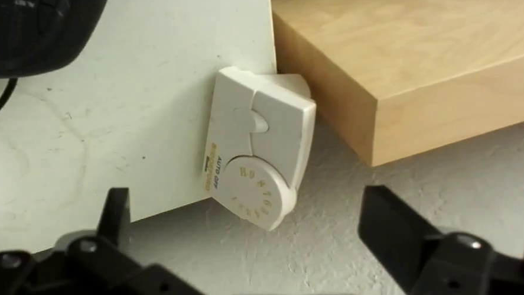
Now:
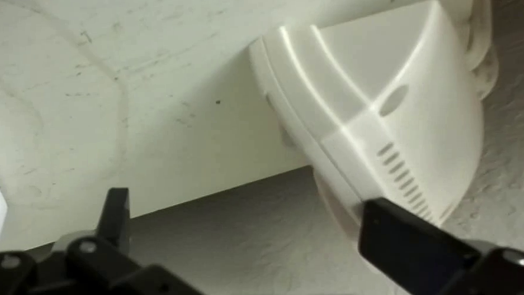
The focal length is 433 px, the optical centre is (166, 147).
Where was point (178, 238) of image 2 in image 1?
hidden
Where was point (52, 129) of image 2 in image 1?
[34, 171]
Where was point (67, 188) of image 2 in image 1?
[34, 215]
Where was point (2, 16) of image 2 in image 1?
[19, 100]
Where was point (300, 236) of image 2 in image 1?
[193, 251]
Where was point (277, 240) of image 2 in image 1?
[178, 254]
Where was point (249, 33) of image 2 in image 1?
[163, 119]
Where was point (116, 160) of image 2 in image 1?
[73, 195]
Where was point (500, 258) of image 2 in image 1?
on the gripper
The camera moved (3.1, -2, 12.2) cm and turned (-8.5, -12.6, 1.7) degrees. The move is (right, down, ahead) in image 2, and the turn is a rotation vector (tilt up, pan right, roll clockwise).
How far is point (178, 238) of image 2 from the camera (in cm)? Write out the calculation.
In image 1: hidden, so can't triangulate
Depth ≈ 28.8 cm
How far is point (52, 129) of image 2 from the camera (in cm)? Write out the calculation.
In image 1: (34, 171)
Lens distortion: small
Without the rotation = (34, 171) rotated by (8.5, 12.6, -1.7) degrees = (133, 109)
Disparity in x = 133 - 52 = 81 px
Pixels from centre = 133 - 166 = -33 px
Depth = (focal length · move right - pixels from centre · move ahead) / disparity = (433 · 3.1 - (-33) · 12.2) / 81 = (1342.3 - (-402.6)) / 81 = 1744.9 / 81 = 21.5 cm
